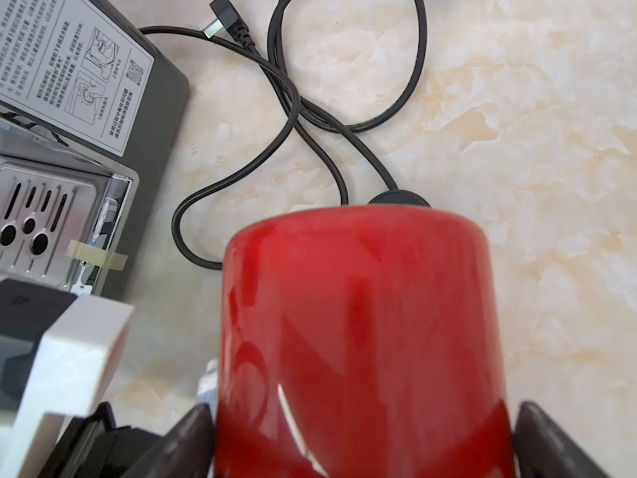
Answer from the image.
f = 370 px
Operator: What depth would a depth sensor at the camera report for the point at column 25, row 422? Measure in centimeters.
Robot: 13.5 cm
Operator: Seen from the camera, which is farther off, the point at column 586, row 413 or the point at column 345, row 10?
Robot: the point at column 345, row 10
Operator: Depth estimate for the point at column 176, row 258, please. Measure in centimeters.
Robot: 33.0 cm
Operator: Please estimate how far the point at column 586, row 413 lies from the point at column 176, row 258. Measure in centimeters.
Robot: 32.2 cm
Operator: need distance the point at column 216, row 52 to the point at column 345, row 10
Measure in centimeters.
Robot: 13.0 cm
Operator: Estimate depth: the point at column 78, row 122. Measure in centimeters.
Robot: 26.8 cm
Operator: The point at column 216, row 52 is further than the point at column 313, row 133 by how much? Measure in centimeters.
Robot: 4.8 cm
